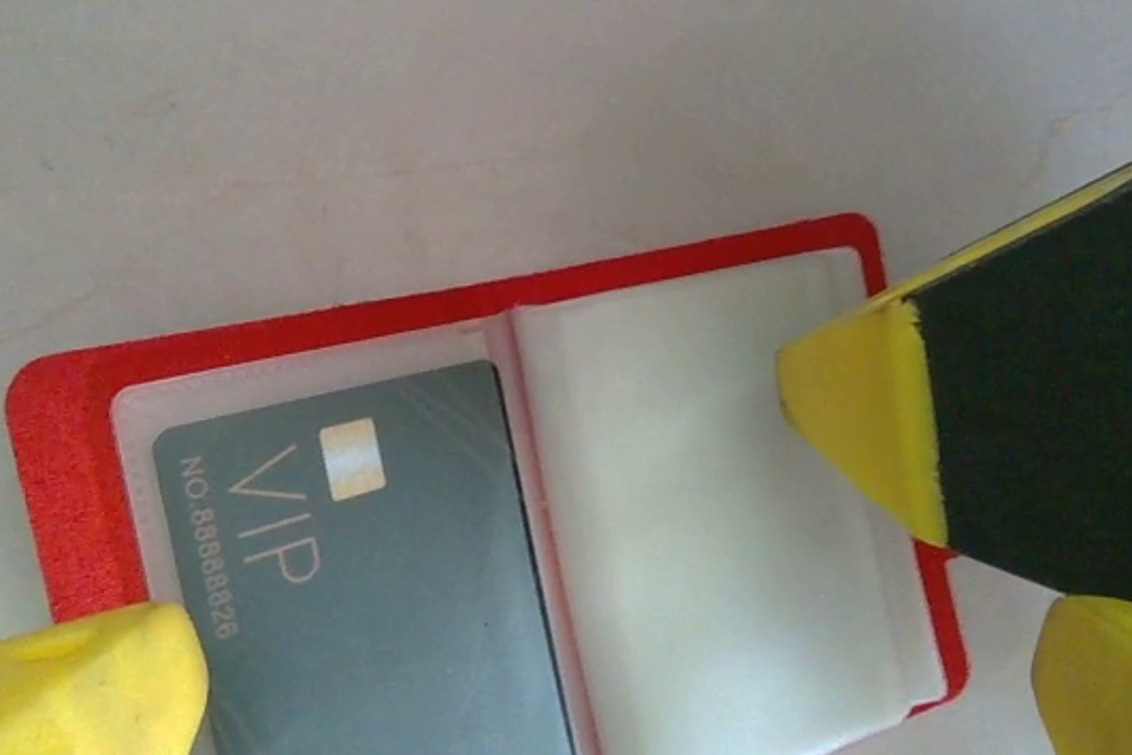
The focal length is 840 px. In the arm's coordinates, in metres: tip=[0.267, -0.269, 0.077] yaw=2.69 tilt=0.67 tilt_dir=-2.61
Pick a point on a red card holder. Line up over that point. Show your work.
Red card holder: at (67, 440)
Going straight down, the gripper lands at: (492, 570)
Error right in the image ≈ -0.062 m
Error up in the image ≈ 0.023 m
Image right, in the arm's axes = (cos(yaw), sin(yaw)) = (cos(2.69), sin(2.69)) = (-0.900, 0.436)
Image up, in the arm's axes = (-sin(yaw), cos(yaw)) = (-0.436, -0.900)
Move = error right × image right + error up × image up = -0.062 × (-0.900, 0.436) + 0.023 × (-0.436, -0.900) = (0.046, -0.048) m
Target = tip + move = (0.267, -0.269) + (0.046, -0.048) = (0.313, -0.317) m
Length of the move = √(0.046² + (-0.048)²) = 0.066 m
Lined up to begin with (within 0.02 m)? 0.066 ≥ 0.02, so no
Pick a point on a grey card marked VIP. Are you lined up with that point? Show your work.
Grey card marked VIP: at (376, 613)
Going straight down, the gripper lands at: (492, 570)
Error right in the image ≈ -0.019 m
Error up in the image ≈ -0.004 m
Image right, in the arm's axes = (cos(yaw), sin(yaw)) = (cos(2.69), sin(2.69)) = (-0.900, 0.436)
Image up, in the arm's axes = (-sin(yaw), cos(yaw)) = (-0.436, -0.900)
Move = error right × image right + error up × image up = -0.019 × (-0.900, 0.436) + (-0.004) × (-0.436, -0.900) = (0.019, -0.005) m
Target = tip + move = (0.267, -0.269) + (0.019, -0.005) = (0.286, -0.274) m
Length of the move = √(0.019² + (-0.005)²) = 0.01965 m
Lined up (within 0.02 m)? 0.01965 < 0.02, so yes
